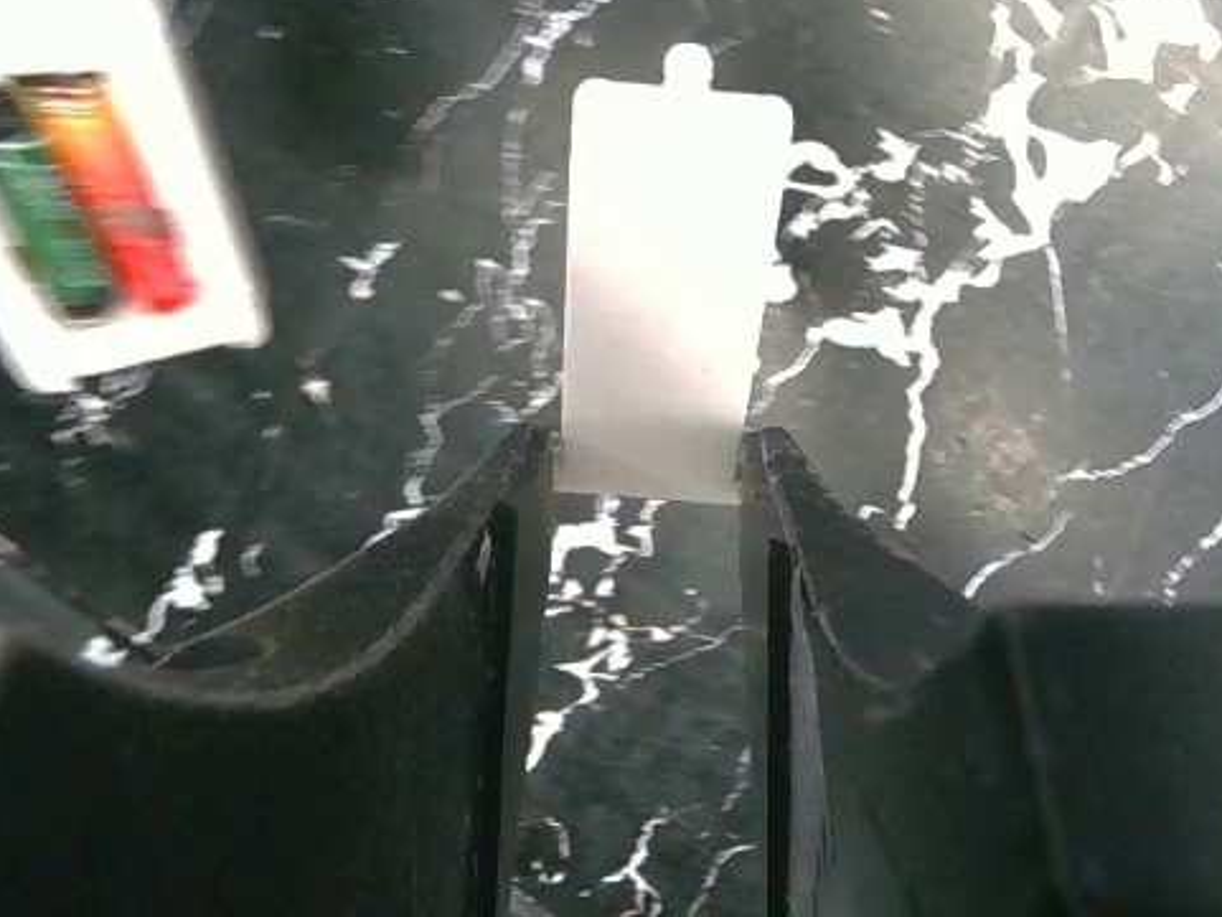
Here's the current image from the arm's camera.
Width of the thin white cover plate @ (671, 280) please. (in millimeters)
25 millimeters.
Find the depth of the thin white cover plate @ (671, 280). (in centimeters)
12.9 centimeters.
